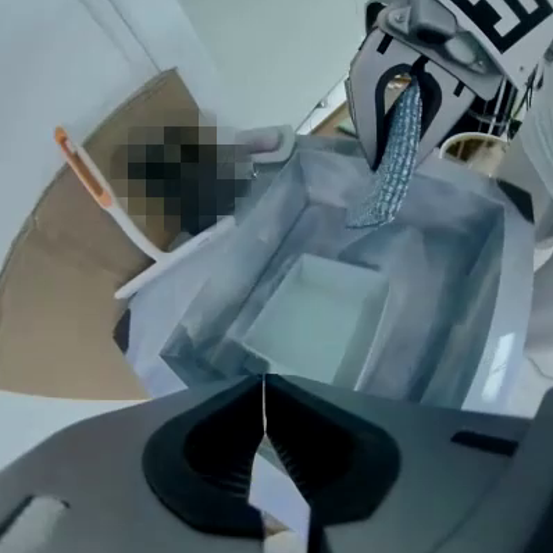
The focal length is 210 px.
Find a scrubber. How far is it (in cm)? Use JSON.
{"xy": [393, 161], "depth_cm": 12.7}
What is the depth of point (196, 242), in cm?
30.1
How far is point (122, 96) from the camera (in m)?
0.223
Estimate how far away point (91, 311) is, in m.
0.298
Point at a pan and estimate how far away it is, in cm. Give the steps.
Position in the image: (320, 324)
Edges: (268, 301), (373, 341)
Span in the image = sqrt((373 - 268)**2 + (341 - 301)**2) = 112 px
True span ~ 16.5 cm
Distance = focal length * true span / span in the image = 210 * 16.5 / 112 = 30.9 cm
